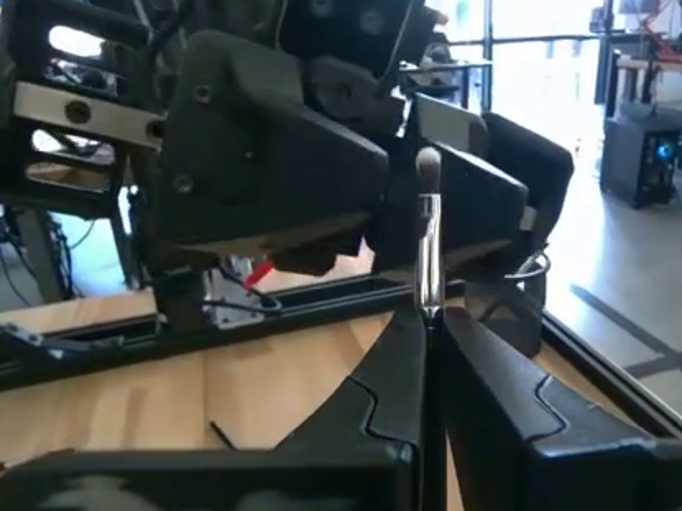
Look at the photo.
depth to point <674, 50> (inches) ... 125
distance from camera to point <456, 299> (inches) ... 26
depth of point <599, 40> (inches) ... 146
measured depth of point <13, 173> (inches) ... 6
distance from camera to point <615, 158> (inches) ... 126
further back: point <526, 288> or point <643, 416> ... point <526, 288>
